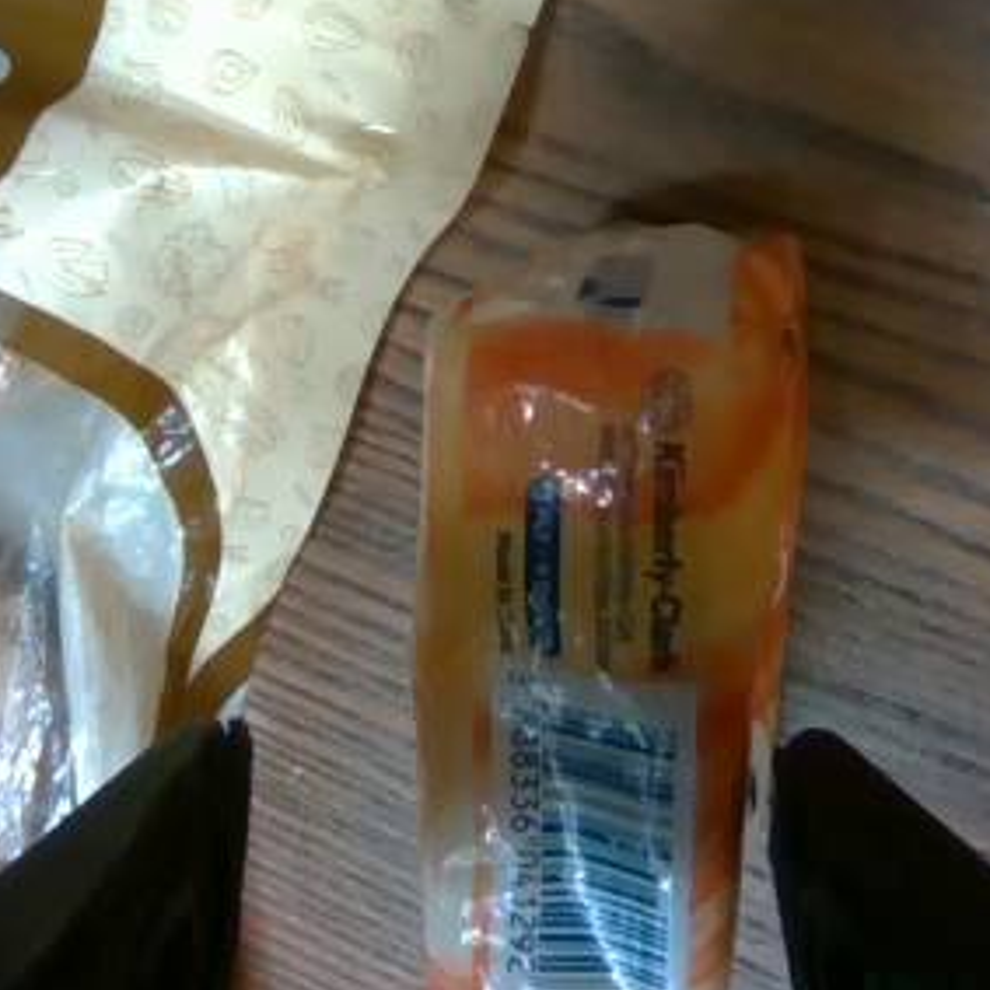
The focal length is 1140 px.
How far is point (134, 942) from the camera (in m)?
0.070
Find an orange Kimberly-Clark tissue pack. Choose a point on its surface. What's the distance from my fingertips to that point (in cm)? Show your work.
Where the fingertips would meet: at (516, 783), depth ~ 9.5 cm
Orange Kimberly-Clark tissue pack: at (617, 369), depth ~ 7.8 cm
Forward = object depth - fingertip depth = 7.8 - 9.5 = -1.7 cm
Right of the fingertips ~ 0.7 cm
Down from the fingertips ~ -3.5 cm
Total distance = sqrt(forward**2 + right**2 + down**2) = sqrt((-1.7)**2 + 0.7**2 + (-3.5)**2) = 4.0 cm
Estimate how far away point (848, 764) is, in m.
0.083
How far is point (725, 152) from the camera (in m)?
0.123
